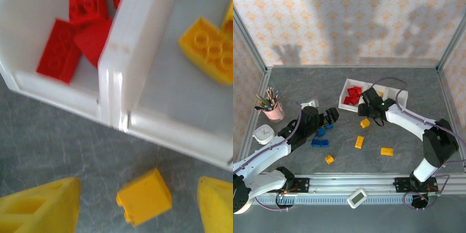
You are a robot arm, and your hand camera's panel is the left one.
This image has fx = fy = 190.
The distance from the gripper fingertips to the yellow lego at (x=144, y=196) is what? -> About 80mm
